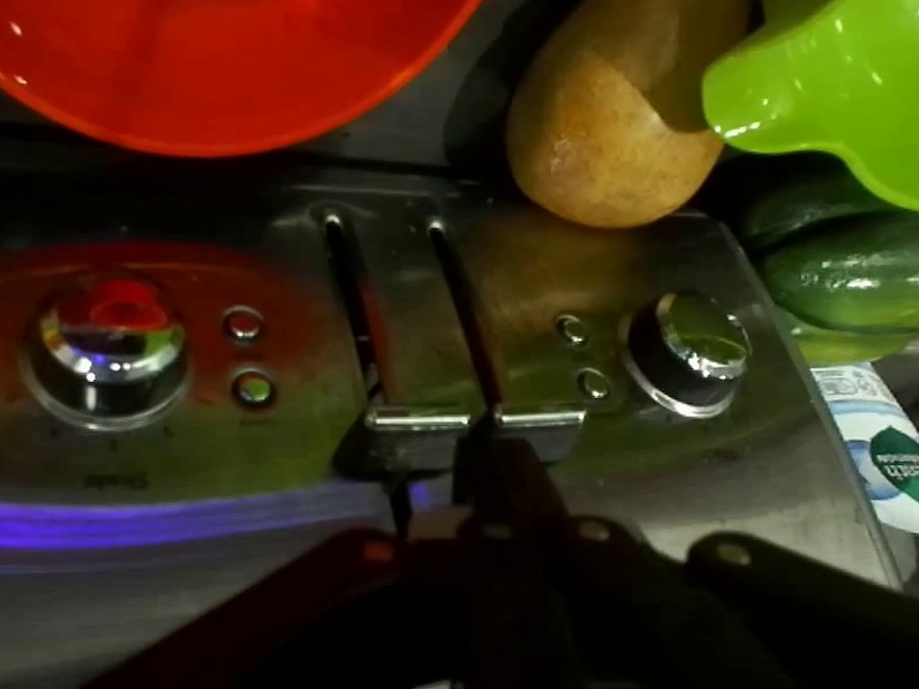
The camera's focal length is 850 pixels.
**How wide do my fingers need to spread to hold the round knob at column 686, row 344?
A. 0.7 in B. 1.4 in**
B. 1.4 in

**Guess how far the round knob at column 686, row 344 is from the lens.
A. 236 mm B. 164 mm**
A. 236 mm

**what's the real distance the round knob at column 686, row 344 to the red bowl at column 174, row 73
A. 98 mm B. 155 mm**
B. 155 mm

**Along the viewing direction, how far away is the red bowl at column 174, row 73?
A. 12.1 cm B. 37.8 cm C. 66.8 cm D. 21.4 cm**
D. 21.4 cm

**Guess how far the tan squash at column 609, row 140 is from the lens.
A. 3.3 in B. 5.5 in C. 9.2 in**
C. 9.2 in

